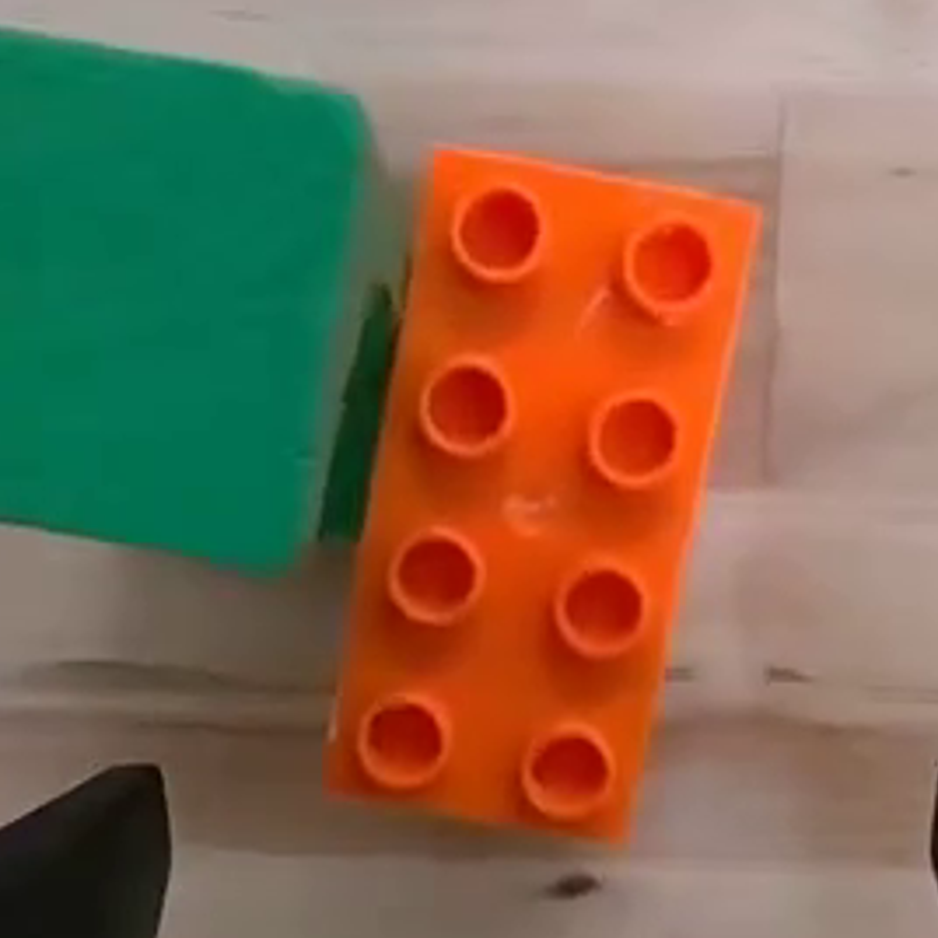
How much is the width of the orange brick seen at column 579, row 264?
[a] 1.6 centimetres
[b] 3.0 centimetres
[b]
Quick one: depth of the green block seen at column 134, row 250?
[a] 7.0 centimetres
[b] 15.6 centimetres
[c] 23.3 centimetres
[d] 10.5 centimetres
[a]
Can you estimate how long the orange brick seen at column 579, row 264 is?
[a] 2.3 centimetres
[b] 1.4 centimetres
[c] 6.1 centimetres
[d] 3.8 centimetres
[c]
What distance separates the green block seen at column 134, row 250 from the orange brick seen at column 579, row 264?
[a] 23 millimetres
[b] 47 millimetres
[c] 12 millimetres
[b]
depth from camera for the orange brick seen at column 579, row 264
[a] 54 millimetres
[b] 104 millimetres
[b]
